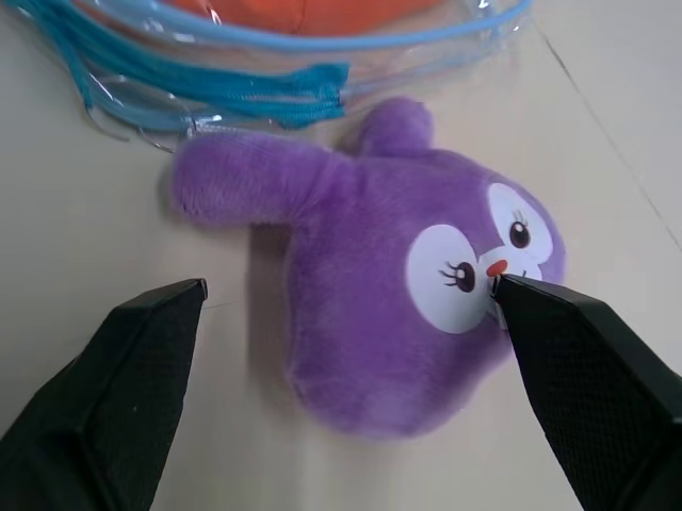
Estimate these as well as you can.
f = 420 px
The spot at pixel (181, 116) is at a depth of 142 mm.
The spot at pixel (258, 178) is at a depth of 116 mm.
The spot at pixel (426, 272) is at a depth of 108 mm.
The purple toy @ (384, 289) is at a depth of 107 mm.
